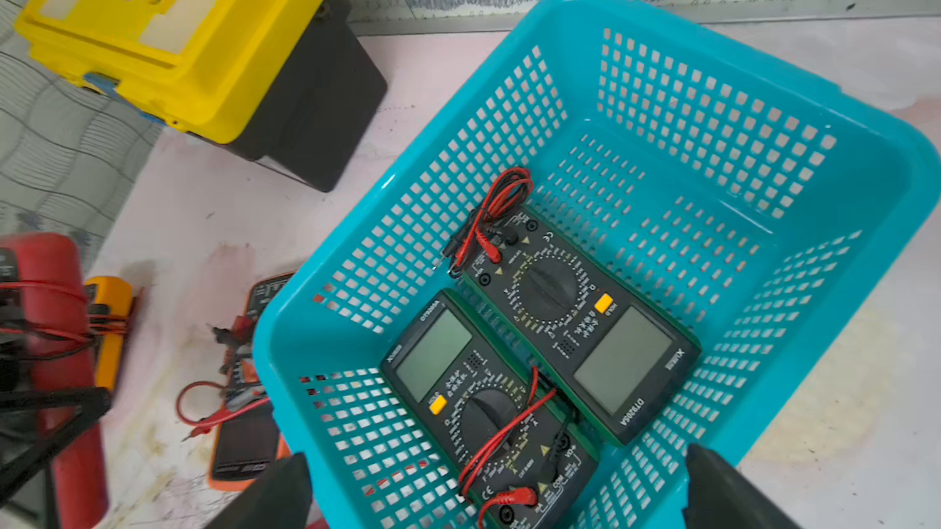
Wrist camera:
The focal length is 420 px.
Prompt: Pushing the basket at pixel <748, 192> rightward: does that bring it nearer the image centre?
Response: no

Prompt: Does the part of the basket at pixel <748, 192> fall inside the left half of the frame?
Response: no

